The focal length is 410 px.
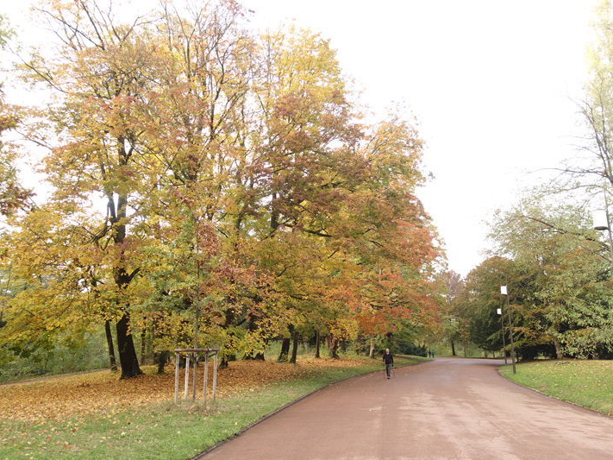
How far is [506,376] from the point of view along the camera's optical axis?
22613 mm

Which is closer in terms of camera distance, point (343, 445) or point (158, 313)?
point (343, 445)

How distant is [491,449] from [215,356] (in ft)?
22.2

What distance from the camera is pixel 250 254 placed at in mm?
15565

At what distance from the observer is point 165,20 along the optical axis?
17.3 m

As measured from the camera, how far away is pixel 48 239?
44.3 feet

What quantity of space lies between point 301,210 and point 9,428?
11876 millimetres

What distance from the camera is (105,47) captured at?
627 inches

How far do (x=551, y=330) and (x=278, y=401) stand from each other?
1233 cm

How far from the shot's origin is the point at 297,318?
17344 mm

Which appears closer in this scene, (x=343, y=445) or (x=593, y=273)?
(x=343, y=445)

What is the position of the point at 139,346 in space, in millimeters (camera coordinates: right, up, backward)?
(-11245, -7825, -27419)

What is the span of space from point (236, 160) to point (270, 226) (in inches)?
131

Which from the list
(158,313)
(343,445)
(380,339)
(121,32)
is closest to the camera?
(343,445)

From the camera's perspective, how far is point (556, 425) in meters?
9.13

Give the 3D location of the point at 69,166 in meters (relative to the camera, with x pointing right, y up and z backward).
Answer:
(-8.02, 2.16, -13.79)

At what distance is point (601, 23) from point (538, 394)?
13.0 m

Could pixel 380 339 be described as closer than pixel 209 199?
No

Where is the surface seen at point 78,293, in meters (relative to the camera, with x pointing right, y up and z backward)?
(-7.59, -2.09, -13.56)

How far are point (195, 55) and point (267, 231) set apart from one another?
801 cm

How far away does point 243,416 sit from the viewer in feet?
32.6

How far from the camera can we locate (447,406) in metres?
11.6

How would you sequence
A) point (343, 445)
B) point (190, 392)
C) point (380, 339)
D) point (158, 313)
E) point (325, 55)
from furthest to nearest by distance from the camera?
1. point (380, 339)
2. point (325, 55)
3. point (190, 392)
4. point (158, 313)
5. point (343, 445)
